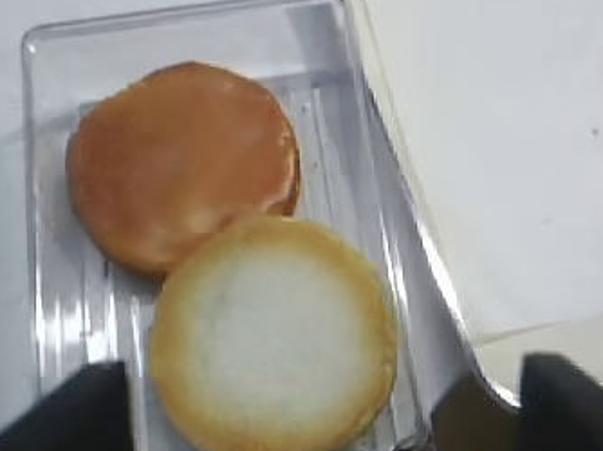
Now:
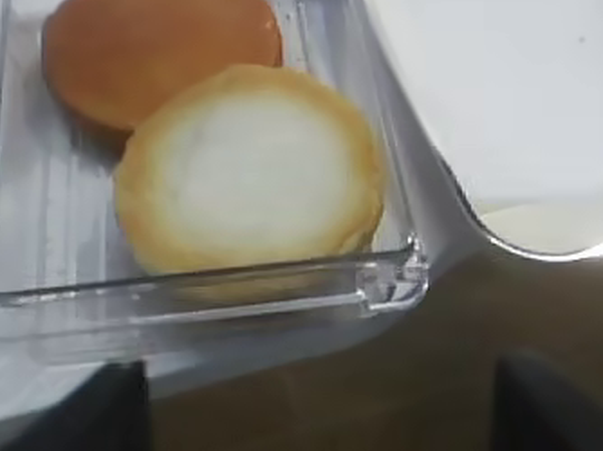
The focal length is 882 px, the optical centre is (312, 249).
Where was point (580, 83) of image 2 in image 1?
[592, 185]
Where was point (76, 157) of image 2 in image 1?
[110, 285]
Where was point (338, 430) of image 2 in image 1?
hidden
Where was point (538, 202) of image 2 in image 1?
[545, 327]
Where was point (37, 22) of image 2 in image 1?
[60, 126]
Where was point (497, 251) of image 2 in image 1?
[502, 400]
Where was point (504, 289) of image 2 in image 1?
hidden
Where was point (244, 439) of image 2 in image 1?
hidden
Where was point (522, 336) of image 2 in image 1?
hidden
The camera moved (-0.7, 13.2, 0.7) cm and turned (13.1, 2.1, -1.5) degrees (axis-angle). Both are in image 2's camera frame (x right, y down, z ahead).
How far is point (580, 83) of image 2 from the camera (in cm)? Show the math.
Same point in image 1: (592, 185)
Lens distortion: small
Corrected for the turn = (592, 185) rotated by (-13.1, -2.1, 1.5) degrees = (558, 394)
Disparity in y = 394 - 83 = 311 px
Pixels from centre = 394 - 249 = 145 px
Depth = (focal length * move down - pixels from centre * move ahead) / disparity = (882 * 13.2 - 145 * 0.7) / 311 = (11642.4 - 101.5) / 311 = 11540.9 / 311 = 37.1 cm
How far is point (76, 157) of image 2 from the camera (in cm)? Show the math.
Same point in image 1: (110, 285)
Lens distortion: small
Corrected for the turn = (110, 285) rotated by (-13.1, -2.1, 1.5) degrees = (64, 488)
Disparity in y = 488 - 157 = 331 px
Pixels from centre = 488 - 249 = 239 px
Depth = (focal length * move down - pixels from centre * move ahead) / disparity = (882 * 13.2 - 239 * 0.7) / 331 = (11642.4 - 167.3) / 331 = 11475.1 / 331 = 34.7 cm
